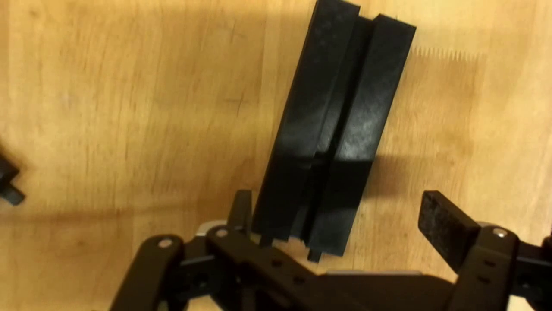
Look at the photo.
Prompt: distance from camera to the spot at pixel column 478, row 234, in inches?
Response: 4.5

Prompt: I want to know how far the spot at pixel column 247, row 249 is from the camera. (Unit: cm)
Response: 10.1

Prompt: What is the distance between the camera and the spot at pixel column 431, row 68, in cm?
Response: 21.3

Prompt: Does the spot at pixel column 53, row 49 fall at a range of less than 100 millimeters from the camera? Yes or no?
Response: No

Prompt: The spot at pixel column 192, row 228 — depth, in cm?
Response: 21.2

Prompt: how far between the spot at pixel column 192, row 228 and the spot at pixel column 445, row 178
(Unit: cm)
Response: 17.8

